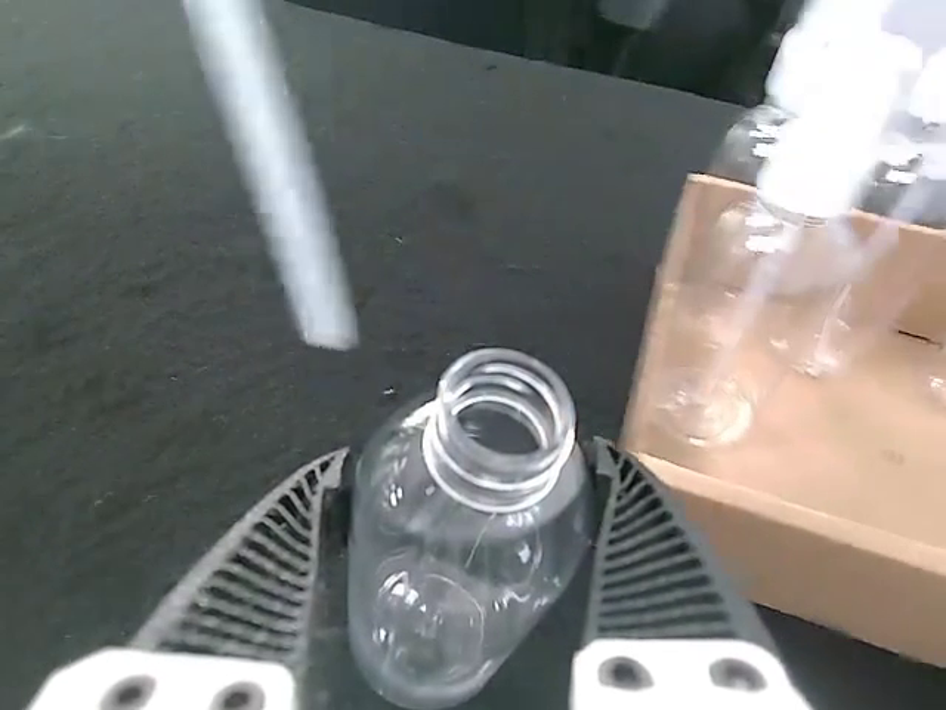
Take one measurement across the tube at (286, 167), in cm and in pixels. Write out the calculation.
Real span ≈ 3.5 cm
Opposite edges: (245, 181), (312, 159)
Span in the image = √((312 − 245)² + (181 − 159)²) = 71 px
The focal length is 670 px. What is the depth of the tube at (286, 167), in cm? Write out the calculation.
Depth = focal length × real span ÷ span in the image = 670 × 3.5 ÷ 71 = 33.0 cm
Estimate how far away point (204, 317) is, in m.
0.274
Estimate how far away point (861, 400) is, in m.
0.259
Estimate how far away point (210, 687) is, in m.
0.073
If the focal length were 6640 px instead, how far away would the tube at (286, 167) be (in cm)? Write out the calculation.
Depth = focal length × real span ÷ span in the image = 6640 × 3.5 ÷ 71 = 327.3 cm
